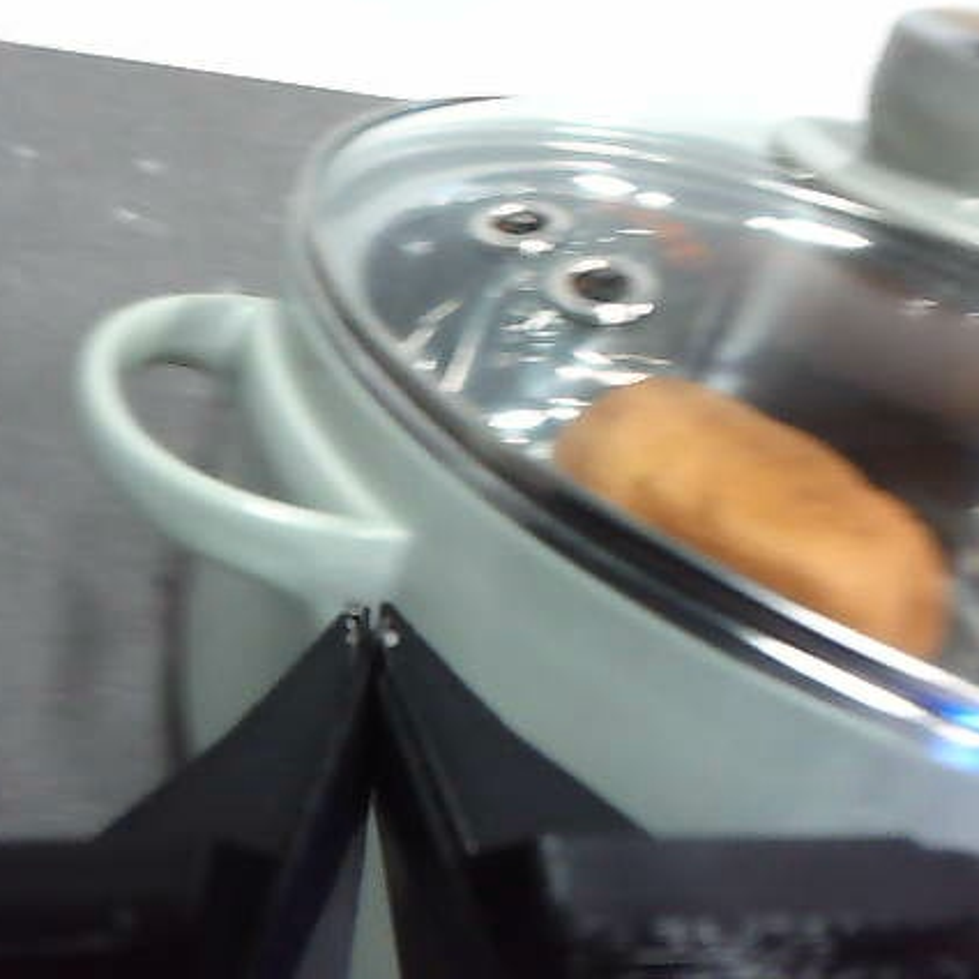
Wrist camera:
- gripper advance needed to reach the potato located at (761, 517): 3.3 inches.
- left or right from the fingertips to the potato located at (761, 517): Right.
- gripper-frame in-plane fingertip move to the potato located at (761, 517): Right by 3.2 inches, then down by 0.9 inches.
